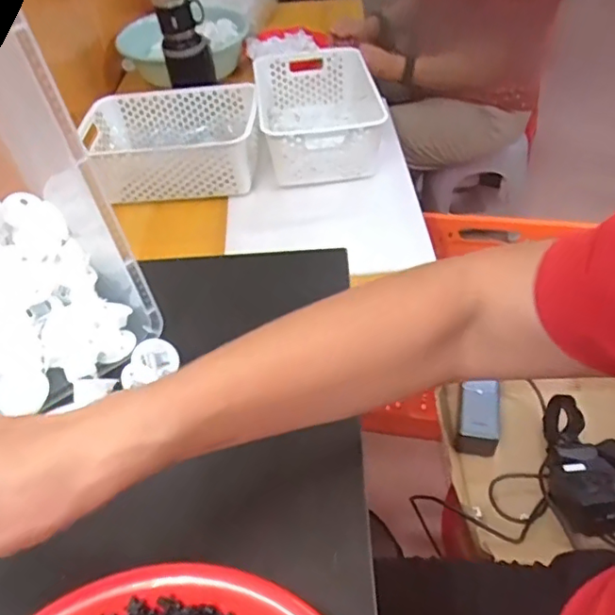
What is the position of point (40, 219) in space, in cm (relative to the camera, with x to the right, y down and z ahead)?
(-22.0, -7.3, 46.5)

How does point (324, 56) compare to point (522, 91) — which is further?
point (522, 91)

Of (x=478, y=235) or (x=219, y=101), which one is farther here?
(x=478, y=235)

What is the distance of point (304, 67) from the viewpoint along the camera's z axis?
113.8 cm

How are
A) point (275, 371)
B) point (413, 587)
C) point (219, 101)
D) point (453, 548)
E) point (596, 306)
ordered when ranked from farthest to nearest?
point (219, 101) > point (453, 548) > point (413, 587) > point (275, 371) > point (596, 306)

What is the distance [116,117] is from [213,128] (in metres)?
0.183

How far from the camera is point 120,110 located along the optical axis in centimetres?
105.5

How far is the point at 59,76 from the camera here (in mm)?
1115

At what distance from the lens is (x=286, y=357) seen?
28.0 cm

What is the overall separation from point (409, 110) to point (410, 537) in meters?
0.929

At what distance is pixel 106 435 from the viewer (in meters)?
0.245

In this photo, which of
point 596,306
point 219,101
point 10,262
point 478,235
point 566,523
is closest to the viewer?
point 596,306

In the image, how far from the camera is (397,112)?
1.349 m

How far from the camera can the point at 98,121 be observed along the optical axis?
104.0 centimetres

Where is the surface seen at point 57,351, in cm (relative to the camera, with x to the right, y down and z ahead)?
(-18.3, 3.2, 41.3)

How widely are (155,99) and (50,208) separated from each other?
2.178 feet

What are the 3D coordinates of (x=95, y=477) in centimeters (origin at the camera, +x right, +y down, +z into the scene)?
(-9.1, 7.3, 24.2)

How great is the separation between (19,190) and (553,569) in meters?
0.559

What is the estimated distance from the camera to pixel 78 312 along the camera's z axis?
1.442 ft

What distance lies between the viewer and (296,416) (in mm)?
298

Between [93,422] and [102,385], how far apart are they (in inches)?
6.37

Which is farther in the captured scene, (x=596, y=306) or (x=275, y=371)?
(x=275, y=371)

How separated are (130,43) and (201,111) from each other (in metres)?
0.356
